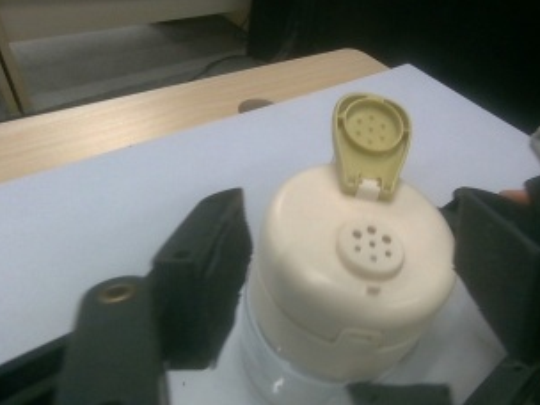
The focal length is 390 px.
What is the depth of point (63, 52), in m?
1.531
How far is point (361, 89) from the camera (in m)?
0.466
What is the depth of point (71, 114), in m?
0.365
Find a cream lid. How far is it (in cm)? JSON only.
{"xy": [350, 253], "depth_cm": 13.0}
